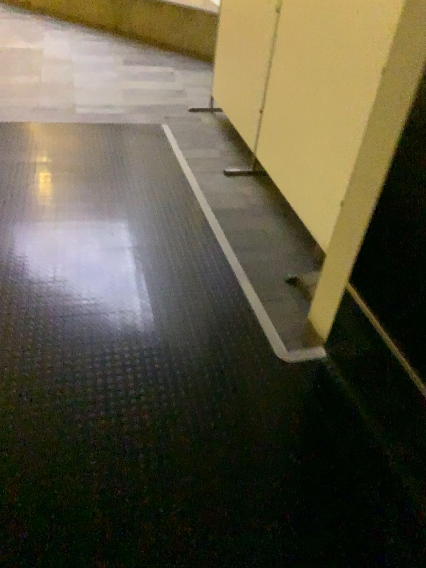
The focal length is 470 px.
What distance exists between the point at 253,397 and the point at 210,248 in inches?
37.9

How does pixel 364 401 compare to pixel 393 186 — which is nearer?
pixel 393 186

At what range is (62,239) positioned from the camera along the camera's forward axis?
236 centimetres

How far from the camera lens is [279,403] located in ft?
5.38

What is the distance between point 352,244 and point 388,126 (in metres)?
0.42

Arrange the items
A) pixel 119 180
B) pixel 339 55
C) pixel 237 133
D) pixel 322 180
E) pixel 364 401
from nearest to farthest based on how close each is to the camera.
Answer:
pixel 364 401, pixel 339 55, pixel 322 180, pixel 119 180, pixel 237 133

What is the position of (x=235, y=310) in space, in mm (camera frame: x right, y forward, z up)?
(98, 2025, -140)

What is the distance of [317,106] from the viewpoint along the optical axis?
245 centimetres

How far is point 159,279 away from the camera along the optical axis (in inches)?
85.0

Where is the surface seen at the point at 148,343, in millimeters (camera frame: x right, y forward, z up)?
(-243, 1819, -253)

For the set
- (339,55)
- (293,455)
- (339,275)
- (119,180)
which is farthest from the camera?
(119,180)

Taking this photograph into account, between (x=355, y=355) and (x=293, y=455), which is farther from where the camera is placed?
(x=355, y=355)

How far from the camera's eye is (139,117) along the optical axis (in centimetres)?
401

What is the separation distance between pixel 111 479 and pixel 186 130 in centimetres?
314

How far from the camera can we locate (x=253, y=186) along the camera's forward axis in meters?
3.31

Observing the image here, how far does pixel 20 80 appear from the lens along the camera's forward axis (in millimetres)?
4215

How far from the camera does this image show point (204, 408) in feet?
5.23

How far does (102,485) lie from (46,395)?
1.28 ft

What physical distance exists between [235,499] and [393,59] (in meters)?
1.28

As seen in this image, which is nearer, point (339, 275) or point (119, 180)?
point (339, 275)

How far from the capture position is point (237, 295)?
2.11 meters

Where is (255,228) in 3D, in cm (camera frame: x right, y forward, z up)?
(26, 288, 30)

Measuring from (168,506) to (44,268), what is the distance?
1.26 m
